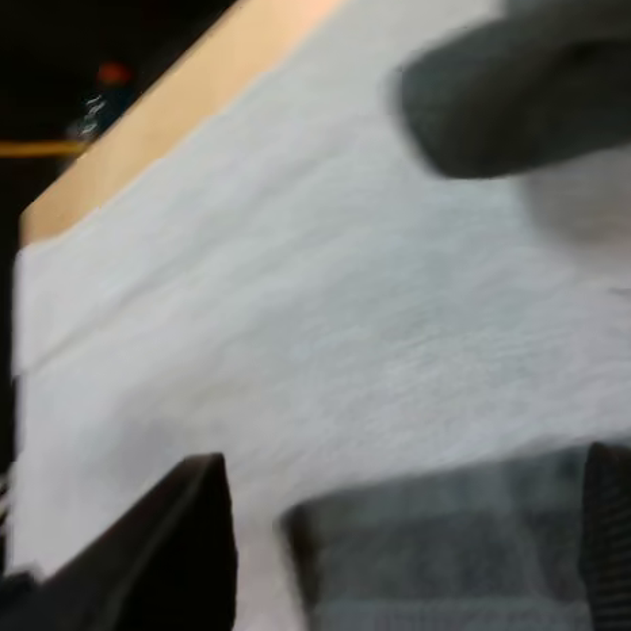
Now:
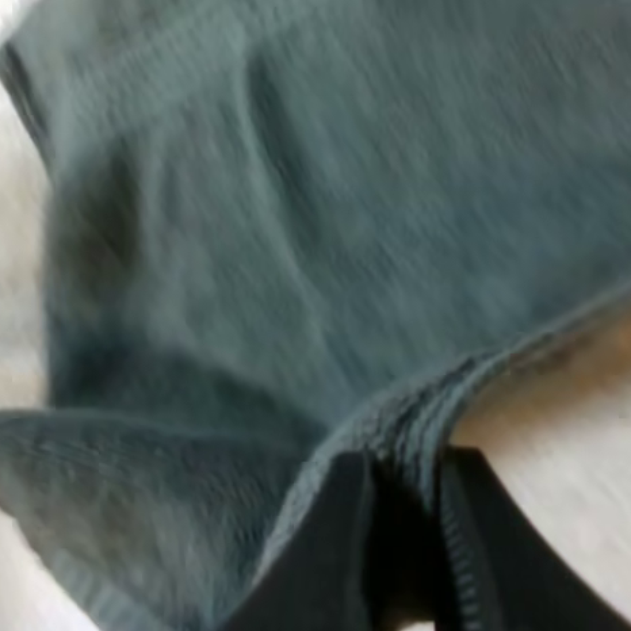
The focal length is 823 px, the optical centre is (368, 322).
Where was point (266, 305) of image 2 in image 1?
out of view
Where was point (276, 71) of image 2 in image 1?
out of view
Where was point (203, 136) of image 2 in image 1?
out of view
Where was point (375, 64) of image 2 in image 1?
out of view
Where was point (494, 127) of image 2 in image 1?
out of view
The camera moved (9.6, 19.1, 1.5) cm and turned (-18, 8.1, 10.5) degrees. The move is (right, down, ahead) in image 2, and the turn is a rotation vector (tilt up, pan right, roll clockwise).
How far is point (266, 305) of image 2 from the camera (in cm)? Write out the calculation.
In image 1: out of view, so can't triangulate
Estimated depth ~ 28.7 cm
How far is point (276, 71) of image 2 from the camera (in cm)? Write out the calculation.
In image 1: out of view, so can't triangulate
Estimated depth ~ 26.8 cm
